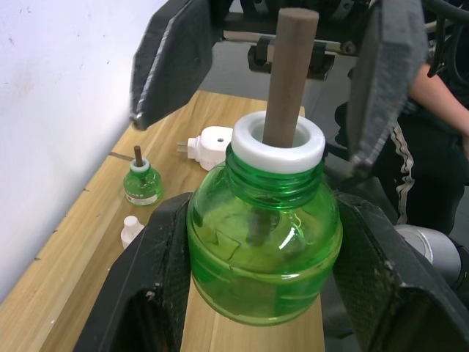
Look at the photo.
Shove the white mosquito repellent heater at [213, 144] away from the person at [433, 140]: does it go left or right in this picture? left
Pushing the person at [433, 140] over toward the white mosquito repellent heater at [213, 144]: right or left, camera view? left
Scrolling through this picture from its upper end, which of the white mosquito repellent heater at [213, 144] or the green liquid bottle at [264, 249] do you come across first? the white mosquito repellent heater
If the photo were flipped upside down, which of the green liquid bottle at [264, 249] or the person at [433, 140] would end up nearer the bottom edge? the person
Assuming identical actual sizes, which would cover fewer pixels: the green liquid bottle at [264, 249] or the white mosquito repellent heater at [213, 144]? the white mosquito repellent heater
